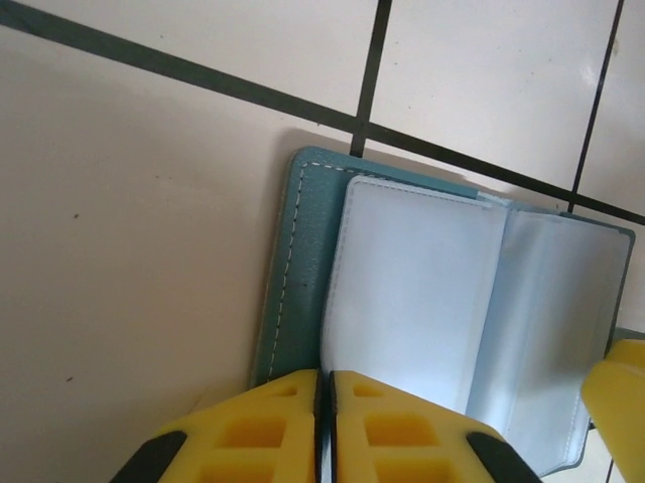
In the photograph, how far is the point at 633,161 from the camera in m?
0.164

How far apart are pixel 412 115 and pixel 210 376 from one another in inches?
3.09

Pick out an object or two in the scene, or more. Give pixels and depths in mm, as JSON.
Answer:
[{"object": "blue cover", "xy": [296, 281], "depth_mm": 88}]

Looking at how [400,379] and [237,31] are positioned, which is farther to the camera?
[400,379]

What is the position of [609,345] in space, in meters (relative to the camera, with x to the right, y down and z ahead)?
(0.126, 0.045, 0.173)

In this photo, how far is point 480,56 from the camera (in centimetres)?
10.9

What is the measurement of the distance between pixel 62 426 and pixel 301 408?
0.044 m

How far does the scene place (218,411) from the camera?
7.1 centimetres

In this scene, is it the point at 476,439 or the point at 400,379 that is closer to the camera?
the point at 476,439

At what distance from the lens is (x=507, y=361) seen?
0.128 metres

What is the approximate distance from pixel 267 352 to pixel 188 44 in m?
0.064

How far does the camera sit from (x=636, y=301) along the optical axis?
0.191 metres

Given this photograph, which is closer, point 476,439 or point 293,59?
point 476,439

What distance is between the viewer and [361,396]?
77 millimetres

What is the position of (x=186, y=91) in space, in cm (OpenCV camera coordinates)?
(-2.5, -2.8, 7.3)

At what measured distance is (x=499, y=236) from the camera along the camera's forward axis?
0.384 feet

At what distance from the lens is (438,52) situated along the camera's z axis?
101 mm

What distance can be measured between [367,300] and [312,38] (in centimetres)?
6.0
